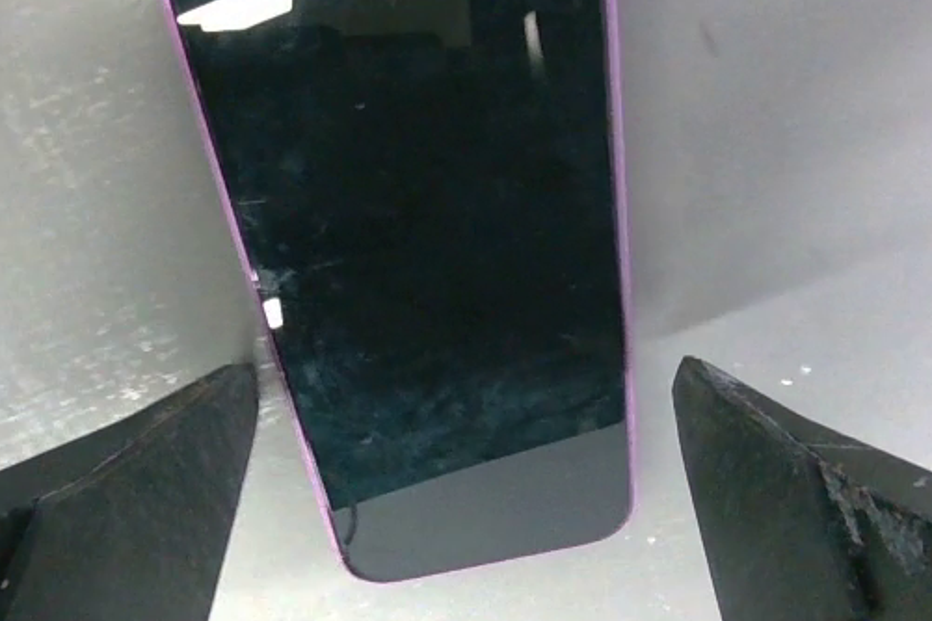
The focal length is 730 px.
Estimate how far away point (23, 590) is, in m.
0.072
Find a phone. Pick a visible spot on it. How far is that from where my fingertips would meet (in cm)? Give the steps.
Where the fingertips would meet: at (460, 375), depth ≈ 14.9 cm
Phone: at (395, 30), depth ≈ 11.8 cm
Forward = object depth − fingertip depth = 11.8 − 14.9 = -3.1 cm
Right of the fingertips ≈ -1.1 cm
Down from the fingertips ≈ -6.0 cm
Straight-line distance = √(forward² + right² + down²) = √((-3.1)² + (-1.1)² + (-6.0)²) = 6.8 cm
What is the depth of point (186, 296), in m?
0.142
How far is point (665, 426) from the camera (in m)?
0.172
